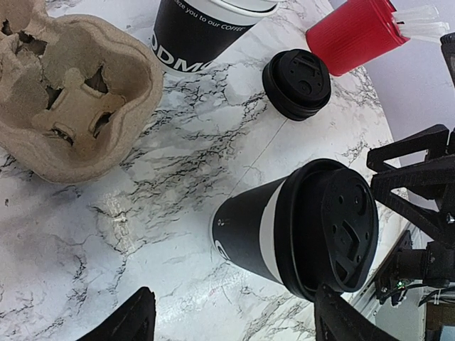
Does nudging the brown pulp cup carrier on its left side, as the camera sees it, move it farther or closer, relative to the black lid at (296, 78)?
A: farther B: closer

B

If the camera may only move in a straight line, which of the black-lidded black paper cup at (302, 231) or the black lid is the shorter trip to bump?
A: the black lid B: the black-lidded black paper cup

B

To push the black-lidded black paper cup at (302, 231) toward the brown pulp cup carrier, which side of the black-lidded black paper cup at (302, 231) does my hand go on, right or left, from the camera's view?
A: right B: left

A

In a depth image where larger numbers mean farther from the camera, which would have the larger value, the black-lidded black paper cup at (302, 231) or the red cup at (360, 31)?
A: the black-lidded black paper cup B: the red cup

B

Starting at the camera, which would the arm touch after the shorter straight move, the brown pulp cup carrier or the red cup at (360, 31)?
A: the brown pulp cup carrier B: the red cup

A

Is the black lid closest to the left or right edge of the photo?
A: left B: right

B

